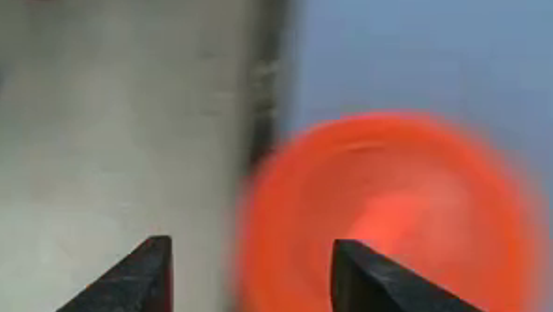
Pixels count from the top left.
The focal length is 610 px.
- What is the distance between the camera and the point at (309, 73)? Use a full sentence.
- The depth of the point at (309, 73) is 29.1cm.
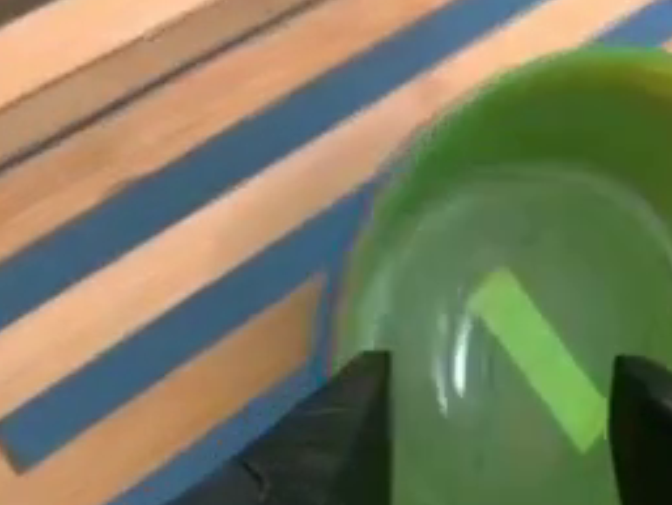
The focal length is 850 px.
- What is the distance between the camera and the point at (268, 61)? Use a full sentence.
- The depth of the point at (268, 61) is 19.6cm.
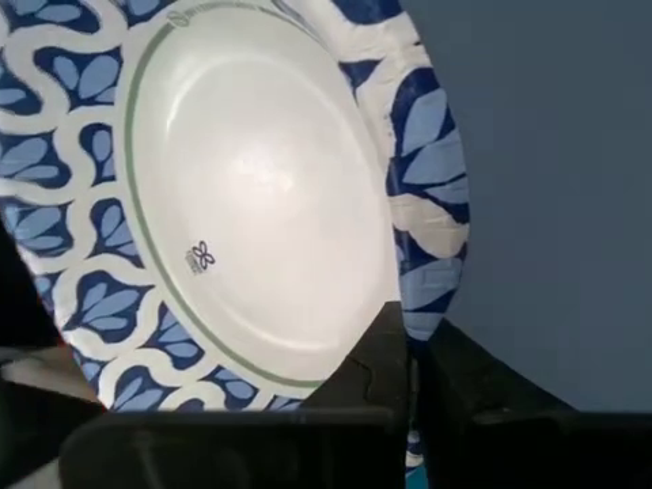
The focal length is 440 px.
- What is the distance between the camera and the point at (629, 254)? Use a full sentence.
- The depth of the point at (629, 254) is 19.7cm.
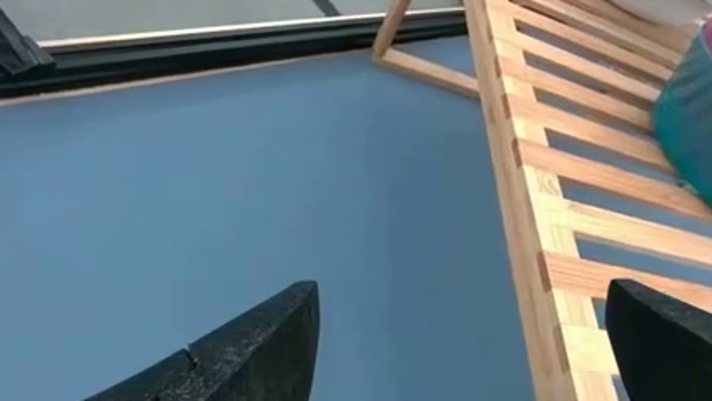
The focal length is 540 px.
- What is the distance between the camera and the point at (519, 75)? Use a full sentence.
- The depth of the point at (519, 75) is 24.6cm.
